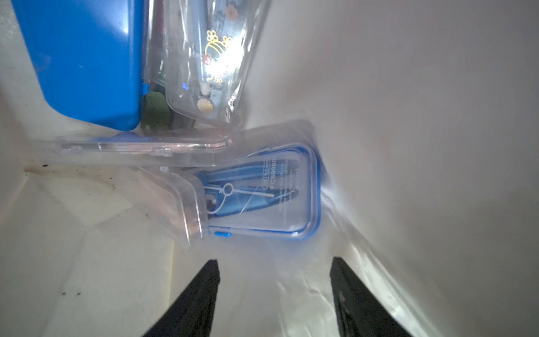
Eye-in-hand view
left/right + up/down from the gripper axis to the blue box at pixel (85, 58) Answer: Left: 0.117 m, up: 0.092 m.
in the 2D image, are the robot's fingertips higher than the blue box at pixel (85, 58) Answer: No.
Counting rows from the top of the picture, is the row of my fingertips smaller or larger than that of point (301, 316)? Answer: Smaller.
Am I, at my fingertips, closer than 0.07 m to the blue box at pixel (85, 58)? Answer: No.
